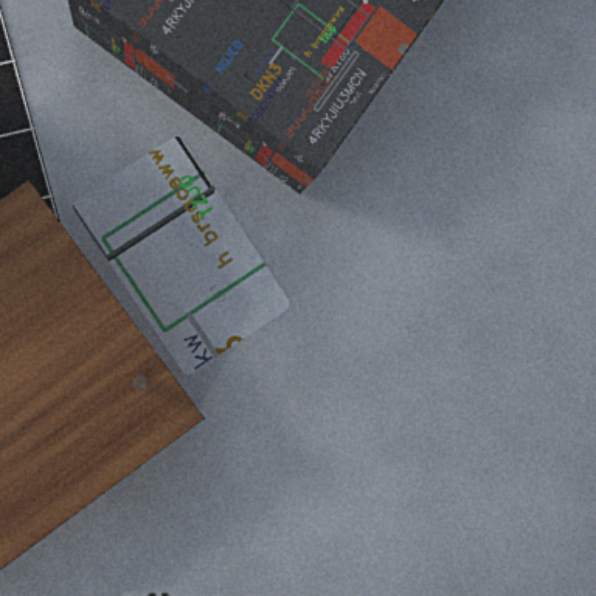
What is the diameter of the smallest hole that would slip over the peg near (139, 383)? About 0.5cm.
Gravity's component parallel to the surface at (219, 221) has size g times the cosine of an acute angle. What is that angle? About 90 degrees.
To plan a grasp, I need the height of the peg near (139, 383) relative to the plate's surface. About 3.3cm.
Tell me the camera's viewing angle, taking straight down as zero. About 10 degrees.
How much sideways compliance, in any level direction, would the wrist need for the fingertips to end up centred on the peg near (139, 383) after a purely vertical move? About 2.6cm.
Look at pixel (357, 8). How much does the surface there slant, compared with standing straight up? About 90 degrees.
